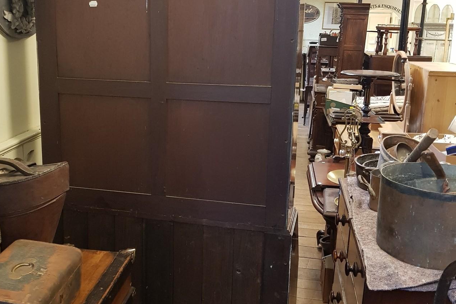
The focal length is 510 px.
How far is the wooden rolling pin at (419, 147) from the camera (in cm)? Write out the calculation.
Edge pixels: (436, 129), (408, 162)
Physical size ≈ 12.8 cm
Size in the image = √((436 − 408)² + (162 − 129)²) = 43 px
Depth = focal length × physical size / size in the image = 510 × 12.8 / 43 = 151.8 cm
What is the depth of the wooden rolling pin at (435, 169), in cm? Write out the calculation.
Edge pixels: (423, 151), (448, 191)
Physical size ≈ 13.1 cm
Size in the image = √((448 − 423)² + (191 − 151)²) = 47 px
Depth = focal length × physical size / size in the image = 510 × 13.1 / 47 = 142.1 cm
